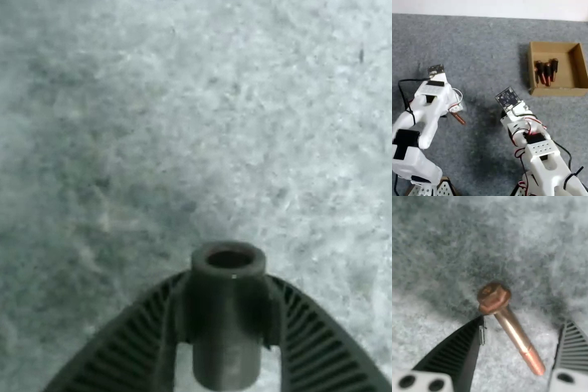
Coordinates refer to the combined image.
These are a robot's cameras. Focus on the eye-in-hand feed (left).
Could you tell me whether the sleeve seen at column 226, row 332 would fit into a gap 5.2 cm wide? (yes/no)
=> Yes
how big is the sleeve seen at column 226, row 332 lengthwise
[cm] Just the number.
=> 4
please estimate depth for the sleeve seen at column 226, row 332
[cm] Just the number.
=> 11
